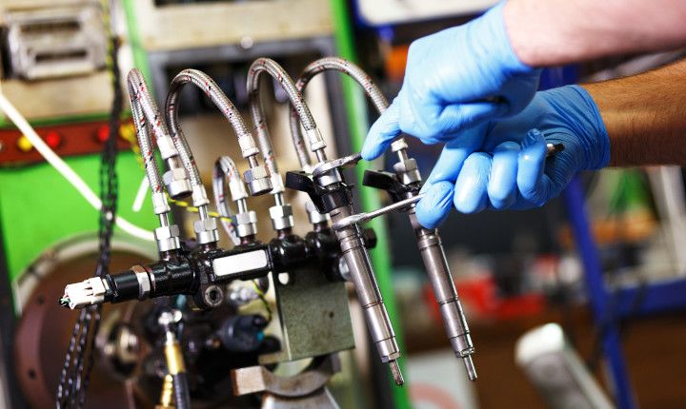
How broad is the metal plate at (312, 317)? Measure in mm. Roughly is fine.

About 64 mm

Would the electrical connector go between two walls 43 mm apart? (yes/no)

Yes

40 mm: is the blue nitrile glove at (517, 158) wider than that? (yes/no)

Yes

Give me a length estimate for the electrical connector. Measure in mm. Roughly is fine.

About 35 mm

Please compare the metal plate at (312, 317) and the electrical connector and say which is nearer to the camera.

The electrical connector

